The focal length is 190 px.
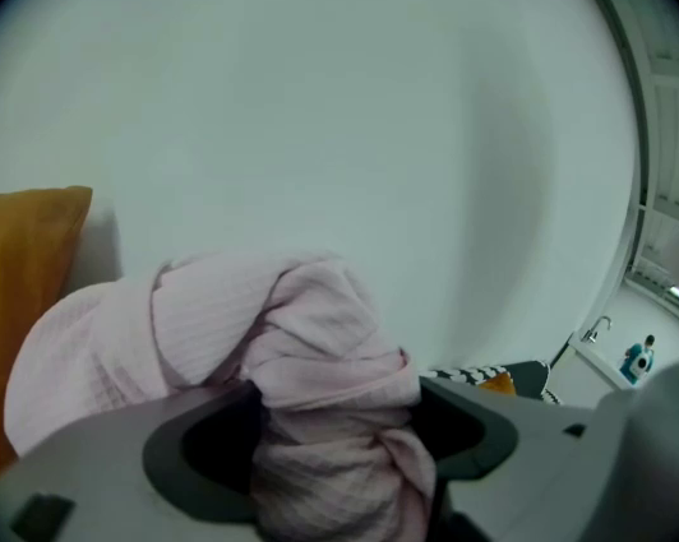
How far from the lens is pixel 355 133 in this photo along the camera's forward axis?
0.147m

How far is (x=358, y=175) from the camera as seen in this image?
0.160 m

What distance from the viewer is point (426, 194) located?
0.587ft

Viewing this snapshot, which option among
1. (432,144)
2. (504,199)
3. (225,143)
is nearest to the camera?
(225,143)

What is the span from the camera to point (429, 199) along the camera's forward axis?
181 millimetres

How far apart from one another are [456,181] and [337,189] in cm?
13.0

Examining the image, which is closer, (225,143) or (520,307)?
(225,143)

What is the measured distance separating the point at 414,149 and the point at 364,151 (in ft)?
0.164

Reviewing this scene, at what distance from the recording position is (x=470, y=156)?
0.565 ft

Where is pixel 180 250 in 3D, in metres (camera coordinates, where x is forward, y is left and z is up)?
(0.147, 0.144, 0.021)

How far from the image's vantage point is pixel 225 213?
147mm

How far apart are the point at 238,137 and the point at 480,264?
305 mm

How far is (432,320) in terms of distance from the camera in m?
0.242

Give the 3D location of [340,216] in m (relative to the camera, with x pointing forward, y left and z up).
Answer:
(0.170, 0.000, 0.049)

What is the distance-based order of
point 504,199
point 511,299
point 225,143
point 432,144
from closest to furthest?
point 225,143 → point 432,144 → point 504,199 → point 511,299

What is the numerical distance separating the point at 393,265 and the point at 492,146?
19.1cm

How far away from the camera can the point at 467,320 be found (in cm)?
26.1

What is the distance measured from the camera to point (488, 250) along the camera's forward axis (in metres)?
0.222

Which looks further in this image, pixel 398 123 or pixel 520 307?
pixel 520 307

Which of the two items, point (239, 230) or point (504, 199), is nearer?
point (239, 230)

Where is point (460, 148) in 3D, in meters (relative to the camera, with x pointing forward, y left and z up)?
(0.167, -0.125, 0.133)

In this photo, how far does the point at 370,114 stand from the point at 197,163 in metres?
0.150

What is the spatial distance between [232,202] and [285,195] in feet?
0.144
